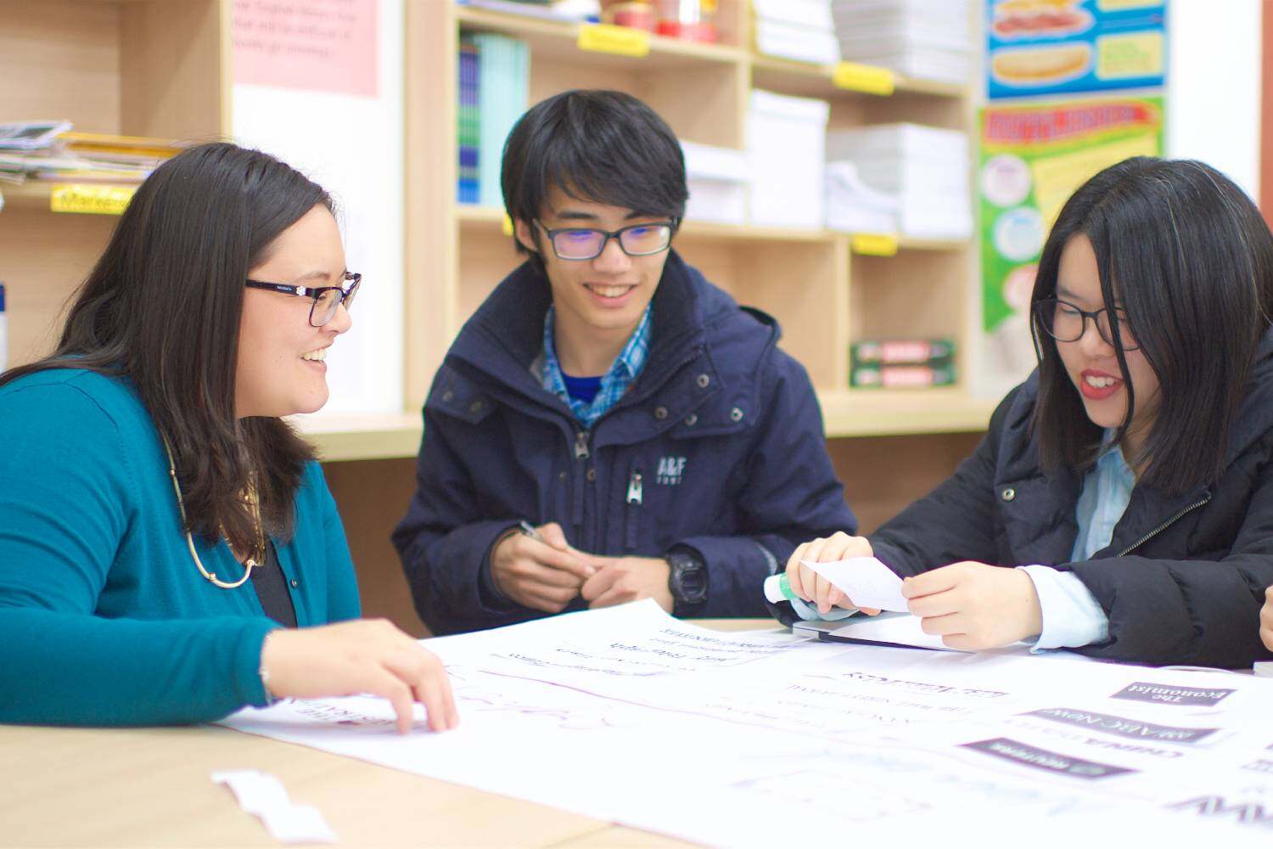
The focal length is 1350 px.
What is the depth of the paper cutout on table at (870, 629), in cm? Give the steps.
Opposite edges: (792, 627), (942, 640)
Actual size ~ 14.2 cm
Size in pixels = sqrt((942 - 792)**2 + (640 - 627)**2) = 151 px
Distance = focal length * actual size / size in pixels = 1350 * 14.2 / 151 = 127.0 cm
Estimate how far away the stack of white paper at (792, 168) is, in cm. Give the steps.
Opposite edges: (788, 95), (781, 227)
Actual size ~ 31.3 cm
Size in pixels = sqrt((788 - 781)**2 + (227 - 95)**2) = 132 px
Distance = focal length * actual size / size in pixels = 1350 * 31.3 / 132 = 320.1 cm
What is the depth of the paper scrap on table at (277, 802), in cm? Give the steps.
Opposite edges: (233, 770), (328, 843)
Actual size ~ 6.8 cm
Size in pixels = sqrt((328 - 233)**2 + (843 - 770)**2) = 120 px
Distance = focal length * actual size / size in pixels = 1350 * 6.8 / 120 = 76.5 cm
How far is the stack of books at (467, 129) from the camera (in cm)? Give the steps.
Opposite edges: (469, 34), (468, 204)
Actual size ~ 33.2 cm
Size in pixels = sqrt((469 - 468)**2 + (204 - 34)**2) = 170 px
Distance = focal length * actual size / size in pixels = 1350 * 33.2 / 170 = 263.6 cm
